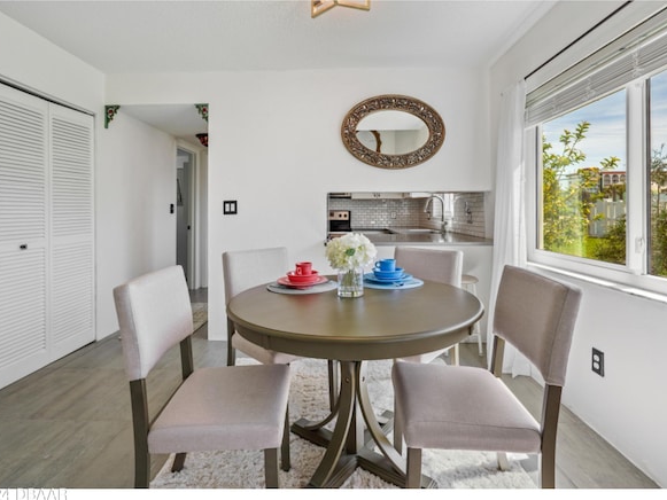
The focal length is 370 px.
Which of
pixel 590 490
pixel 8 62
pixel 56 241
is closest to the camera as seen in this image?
pixel 590 490

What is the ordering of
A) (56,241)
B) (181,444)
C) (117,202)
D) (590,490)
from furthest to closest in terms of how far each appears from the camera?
(117,202) > (56,241) > (590,490) > (181,444)

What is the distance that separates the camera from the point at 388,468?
152 cm

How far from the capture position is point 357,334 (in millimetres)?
1097

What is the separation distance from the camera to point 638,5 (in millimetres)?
1641

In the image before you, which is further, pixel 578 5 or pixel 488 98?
pixel 488 98

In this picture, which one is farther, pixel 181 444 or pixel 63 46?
pixel 63 46

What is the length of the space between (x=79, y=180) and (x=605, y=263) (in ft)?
12.6

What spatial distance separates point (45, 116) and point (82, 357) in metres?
1.88

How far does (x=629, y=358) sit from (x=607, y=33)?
1548mm

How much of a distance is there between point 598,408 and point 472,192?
2029 millimetres

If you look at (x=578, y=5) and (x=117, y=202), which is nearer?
(x=578, y=5)

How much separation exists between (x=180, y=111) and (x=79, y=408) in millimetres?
2696

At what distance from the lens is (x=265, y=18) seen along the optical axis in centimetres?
247

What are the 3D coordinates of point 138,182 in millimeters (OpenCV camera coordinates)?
(-2065, -710, 3946)

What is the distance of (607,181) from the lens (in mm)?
2015

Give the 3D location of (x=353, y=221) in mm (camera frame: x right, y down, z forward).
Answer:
(237, -341, 4544)

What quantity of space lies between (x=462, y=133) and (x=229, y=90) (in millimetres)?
2118

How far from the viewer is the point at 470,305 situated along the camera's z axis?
146cm

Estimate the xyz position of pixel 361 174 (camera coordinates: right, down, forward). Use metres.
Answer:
(0.25, -0.67, 3.35)

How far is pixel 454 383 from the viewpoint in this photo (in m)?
1.39

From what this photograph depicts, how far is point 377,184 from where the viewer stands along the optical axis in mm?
3353

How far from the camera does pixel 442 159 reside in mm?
3344
